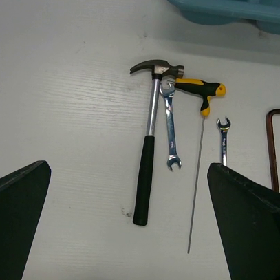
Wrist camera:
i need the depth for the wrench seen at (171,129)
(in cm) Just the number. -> 40.1
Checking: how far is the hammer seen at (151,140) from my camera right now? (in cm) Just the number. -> 38.8
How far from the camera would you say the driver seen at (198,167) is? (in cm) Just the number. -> 39.9
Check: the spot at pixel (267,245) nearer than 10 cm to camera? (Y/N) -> Y
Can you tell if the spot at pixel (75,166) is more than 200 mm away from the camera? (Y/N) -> Y
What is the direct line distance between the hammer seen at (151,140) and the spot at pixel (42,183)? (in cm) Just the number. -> 25.8
